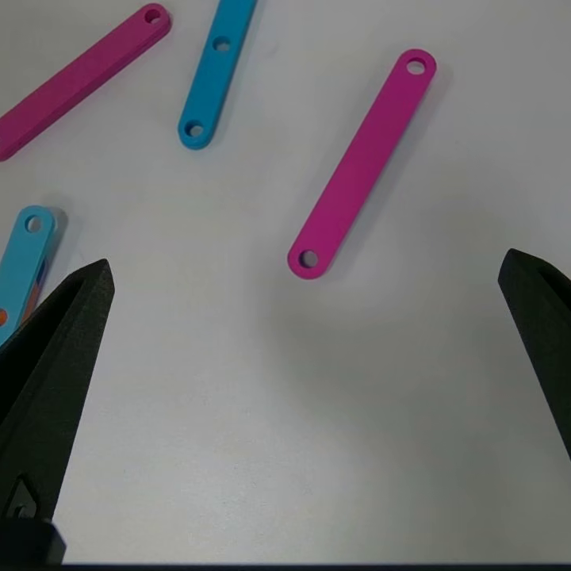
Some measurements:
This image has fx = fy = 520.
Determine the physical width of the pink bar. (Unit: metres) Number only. 0.020
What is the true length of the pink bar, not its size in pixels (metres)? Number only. 0.130
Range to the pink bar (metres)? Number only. 0.250
